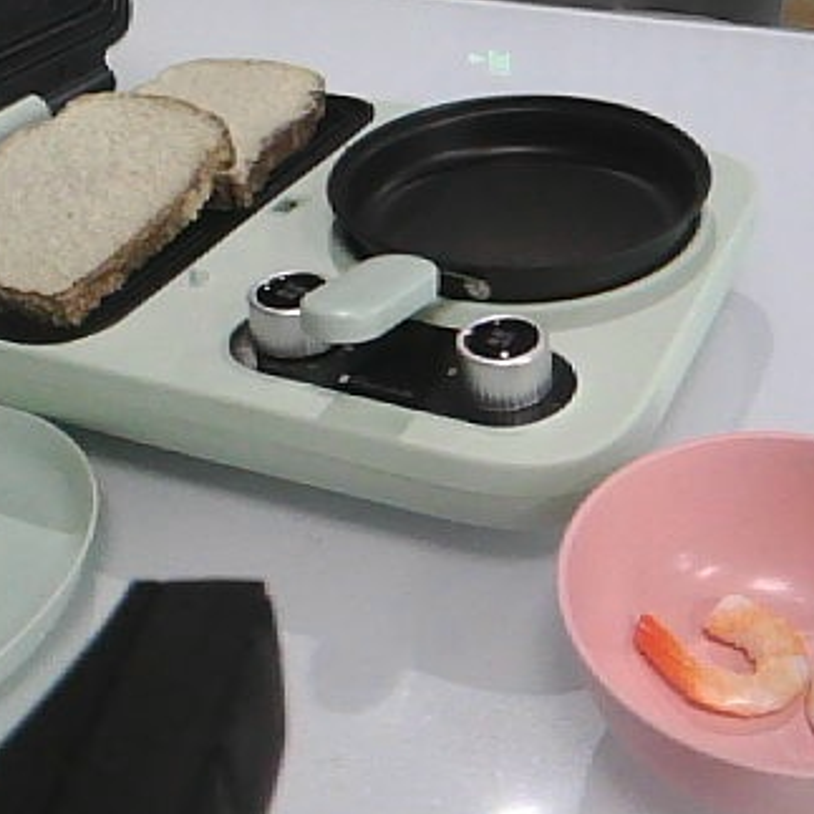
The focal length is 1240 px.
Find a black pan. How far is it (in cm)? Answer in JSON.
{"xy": [540, 200], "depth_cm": 56.1}
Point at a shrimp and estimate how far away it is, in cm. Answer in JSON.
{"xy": [774, 648], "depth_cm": 38.6}
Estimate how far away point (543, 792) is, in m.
0.36
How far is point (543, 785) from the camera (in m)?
0.37
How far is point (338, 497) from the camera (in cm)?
47.4
